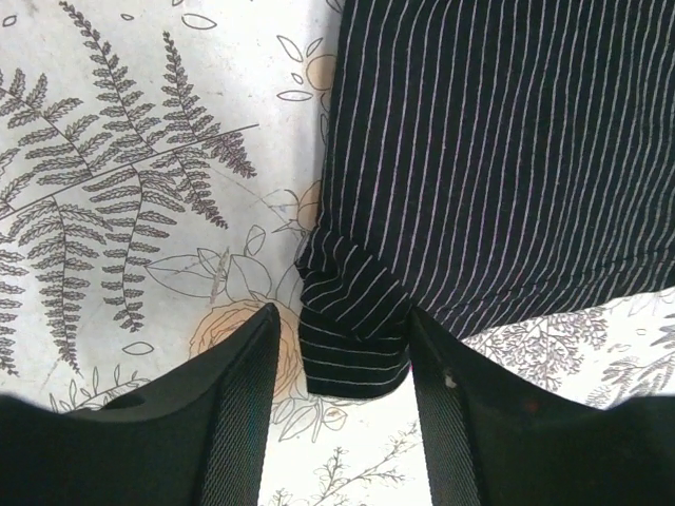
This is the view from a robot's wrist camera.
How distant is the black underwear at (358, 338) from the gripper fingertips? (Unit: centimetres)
approximately 1.5 centimetres
